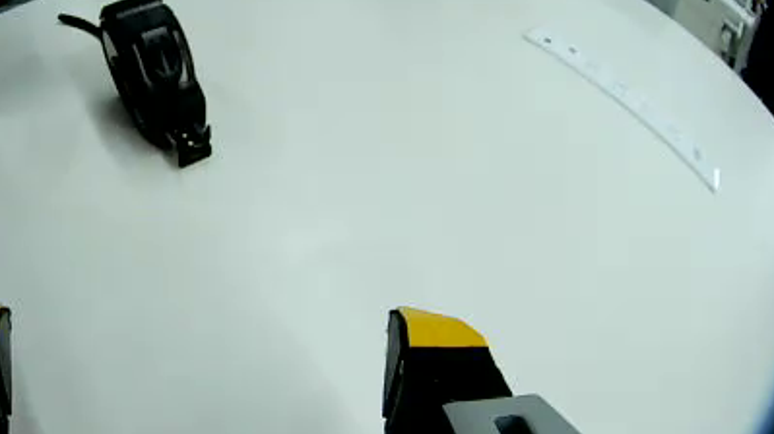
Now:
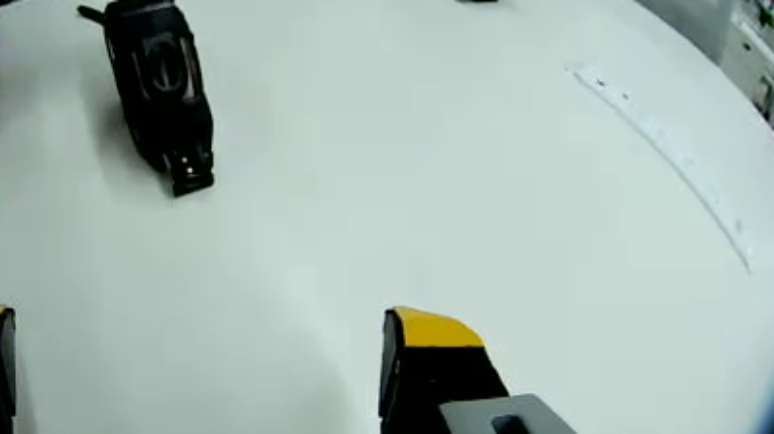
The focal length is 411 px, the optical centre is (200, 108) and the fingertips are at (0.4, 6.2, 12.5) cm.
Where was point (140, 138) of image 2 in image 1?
[143, 121]
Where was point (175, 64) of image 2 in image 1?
[172, 53]
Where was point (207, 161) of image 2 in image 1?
[205, 134]
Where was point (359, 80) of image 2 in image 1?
[327, 57]
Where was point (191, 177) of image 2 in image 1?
[193, 148]
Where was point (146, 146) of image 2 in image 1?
[149, 127]
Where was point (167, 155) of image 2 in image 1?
[170, 133]
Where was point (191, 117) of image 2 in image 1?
[186, 99]
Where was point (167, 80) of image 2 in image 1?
[167, 66]
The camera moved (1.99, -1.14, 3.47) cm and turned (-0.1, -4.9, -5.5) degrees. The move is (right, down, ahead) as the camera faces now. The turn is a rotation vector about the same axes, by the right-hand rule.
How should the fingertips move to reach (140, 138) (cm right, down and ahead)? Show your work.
In image 1: (143, 121)
Lens distortion: small
Corrected for the turn = (143, 121) rotated by (0.1, 4.9, 5.5) degrees = (178, 116)
Disparity in x = 178 - 140 = 38 px
Pixels from centre = 178 - 200 = -22 px
Depth = (focal length · move right - pixels from centre · move ahead) / disparity = (411 · 1.99 - (-22) · 3.47) / 38 = (817.89 - (-76.34)) / 38 = 894.23 / 38 = 23.5 cm
Right of the camera = (x - centre x) · depth / focal length = (140 - 200) · 23.5 / 411 = -3.4 cm
Down from the camera = (y - centre y) · depth / focal length = (138 - 108) · 23.5 / 411 = 1.7 cm
From the fingertips = (right, down, depth) - fingertips = (-3.4, 1.7, 23.5) - (0.4, 6.2, 12.5) = (-3.8, -4.5, 11.0) cm
Would closing now pinch that exact spot? no
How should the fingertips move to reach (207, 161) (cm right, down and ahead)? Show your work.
In image 1: (205, 134)
Lens distortion: small
Corrected for the turn = (205, 134) rotated by (0.1, 4.9, 5.5) degrees = (238, 135)
Disparity in x = 238 - 207 = 31 px
Pixels from centre = 238 - 200 = 38 px
Depth = (focal length · move right - pixels from centre · move ahead) / disparity = (411 · 1.99 - 38 · 3.47) / 31 = (817.89 - 131.86) / 31 = 686.03 / 31 = 22.1 cm
Right of the camera = (x - centre x) · depth / focal length = (207 - 200) · 22.1 / 411 = 0.4 cm
Down from the camera = (y - centre y) · depth / focal length = (161 - 108) · 22.1 / 411 = 2.8 cm
From the fingertips = (right, down, depth) - fingertips = (0.4, 2.8, 22.1) - (0.4, 6.2, 12.5) = (0.0, -3.4, 9.6) cm
Would closing now pinch that exact spot? no
